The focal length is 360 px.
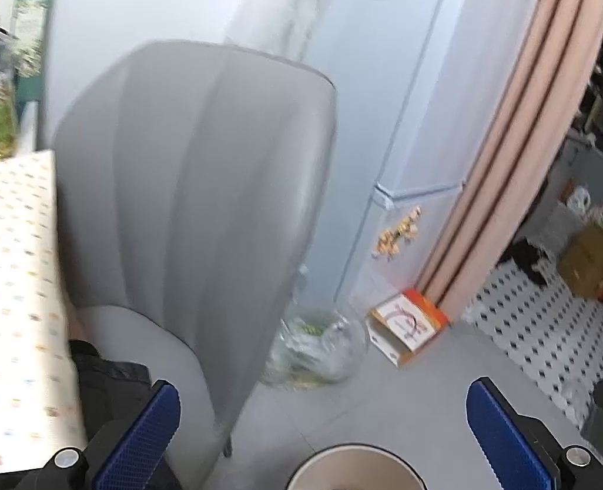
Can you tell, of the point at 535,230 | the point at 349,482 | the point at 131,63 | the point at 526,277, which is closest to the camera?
the point at 131,63

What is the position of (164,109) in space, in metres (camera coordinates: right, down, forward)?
(-0.207, -0.207, 0.493)

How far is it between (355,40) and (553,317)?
1793 mm

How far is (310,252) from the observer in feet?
3.889

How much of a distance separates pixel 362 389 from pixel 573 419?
3.349 feet

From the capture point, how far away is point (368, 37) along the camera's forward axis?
798mm

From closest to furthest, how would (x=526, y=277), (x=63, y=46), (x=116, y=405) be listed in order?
(x=116, y=405) → (x=63, y=46) → (x=526, y=277)

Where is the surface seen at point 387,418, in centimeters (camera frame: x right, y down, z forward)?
(26.6, 54.1, 101.7)

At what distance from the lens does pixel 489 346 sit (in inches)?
53.88

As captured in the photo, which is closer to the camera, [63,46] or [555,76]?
[63,46]

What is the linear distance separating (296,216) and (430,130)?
23.91 inches

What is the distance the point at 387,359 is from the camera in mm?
1210

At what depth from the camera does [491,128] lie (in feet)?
3.371

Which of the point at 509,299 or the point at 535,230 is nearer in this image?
the point at 509,299

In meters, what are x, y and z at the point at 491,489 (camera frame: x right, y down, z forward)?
(0.605, 0.769, 0.838)

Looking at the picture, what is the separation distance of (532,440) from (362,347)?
2.978 ft

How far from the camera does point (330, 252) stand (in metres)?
1.113

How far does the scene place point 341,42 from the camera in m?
0.867

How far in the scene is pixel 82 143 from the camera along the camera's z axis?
0.492 m

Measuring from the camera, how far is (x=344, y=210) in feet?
3.358

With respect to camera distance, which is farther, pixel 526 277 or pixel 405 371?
pixel 526 277

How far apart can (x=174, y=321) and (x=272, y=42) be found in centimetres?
86.0

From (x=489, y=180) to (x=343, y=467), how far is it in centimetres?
98.2
